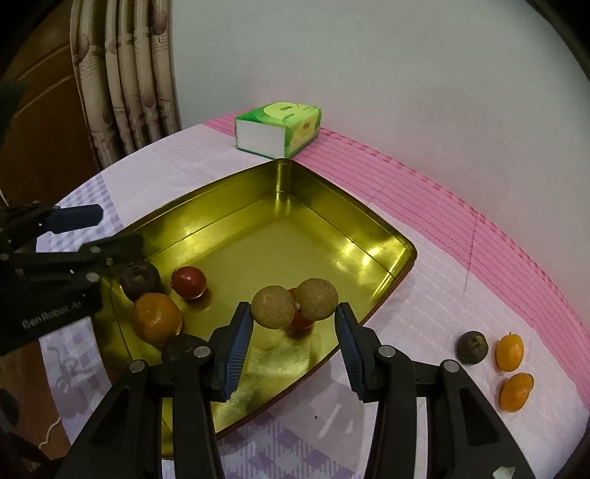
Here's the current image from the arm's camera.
[request] Is the brownish fruit at pixel [316, 295] too wide for a 4.7 centimetres grip?
[reply] No
[request] Toward which side of the frame must the dark fruit at pixel [140, 278] be moved to get to the gold tray at pixel [271, 223]? Say left or right.
[reply] Right
[request] Getting the brownish fruit at pixel [316, 295] to the pink strip means moving it which way on screen, right or left?
[reply] Right
[request] In screen terms, is the brownish fruit at pixel [316, 295] up or down from the pink strip?
[reply] Down
[request] Should the pink strip go down or up in the frame in order to reach the dark fruit at pixel [140, 278]?
[reply] Down
[request] Going by the picture alone, is the pink strip up or down from the red fruit at pixel [189, 282]? One word.
[reply] Up
